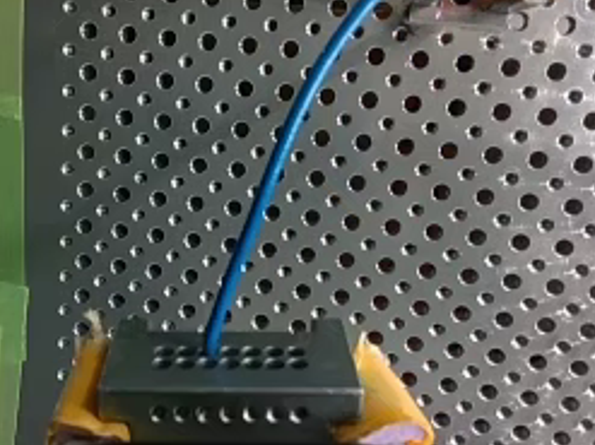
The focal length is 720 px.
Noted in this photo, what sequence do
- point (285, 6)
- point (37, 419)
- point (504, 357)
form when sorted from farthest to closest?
point (37, 419), point (504, 357), point (285, 6)

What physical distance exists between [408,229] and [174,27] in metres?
0.151

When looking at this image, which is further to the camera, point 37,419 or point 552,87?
point 37,419

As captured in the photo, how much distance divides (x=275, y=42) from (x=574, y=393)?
230 mm

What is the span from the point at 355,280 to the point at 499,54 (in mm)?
125

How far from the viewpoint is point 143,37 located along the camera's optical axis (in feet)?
1.167

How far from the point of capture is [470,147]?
356 millimetres

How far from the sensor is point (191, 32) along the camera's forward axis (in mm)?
354

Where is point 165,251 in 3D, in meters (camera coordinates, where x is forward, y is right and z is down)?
(0.380, -0.070, 0.015)

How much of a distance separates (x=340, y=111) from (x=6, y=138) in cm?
17.5

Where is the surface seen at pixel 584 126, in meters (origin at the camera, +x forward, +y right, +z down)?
(0.352, 0.130, -0.043)

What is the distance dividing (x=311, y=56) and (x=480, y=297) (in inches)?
5.73

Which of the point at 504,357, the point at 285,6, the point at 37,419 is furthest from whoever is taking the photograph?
the point at 37,419

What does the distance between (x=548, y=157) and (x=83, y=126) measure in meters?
0.227

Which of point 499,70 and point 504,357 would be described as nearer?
point 499,70

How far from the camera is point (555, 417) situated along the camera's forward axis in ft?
1.262

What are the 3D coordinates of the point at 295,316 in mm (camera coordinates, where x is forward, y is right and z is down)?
(383, -1, 50)

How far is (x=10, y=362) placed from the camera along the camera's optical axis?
1.320 feet

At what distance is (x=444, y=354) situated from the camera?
381 mm

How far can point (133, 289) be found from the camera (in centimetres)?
38.8

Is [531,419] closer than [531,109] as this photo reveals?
No

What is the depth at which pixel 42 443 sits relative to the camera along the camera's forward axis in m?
0.413

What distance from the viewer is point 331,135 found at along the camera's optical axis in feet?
1.183
